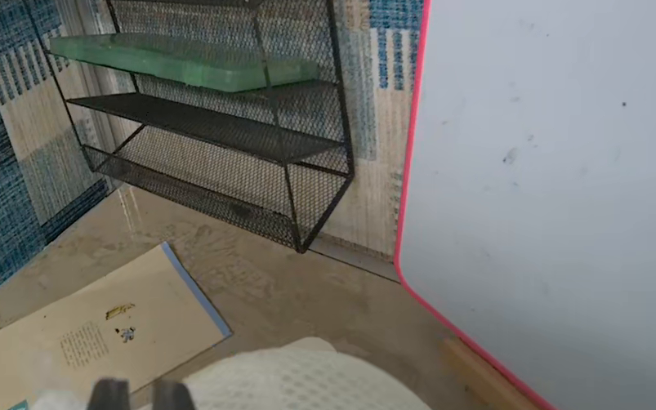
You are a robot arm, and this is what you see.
i need the depth for pixel 621,255
Answer:
Roughly 41 cm.
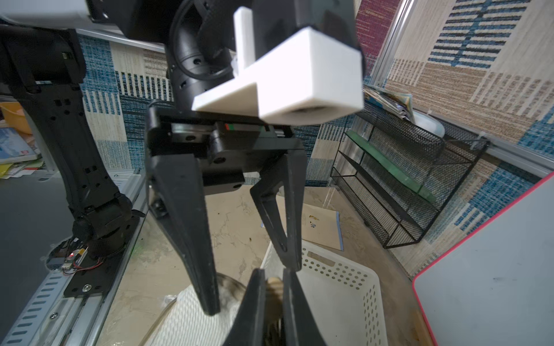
i need the depth for pixel 379,295
Answer:
Roughly 40 cm.
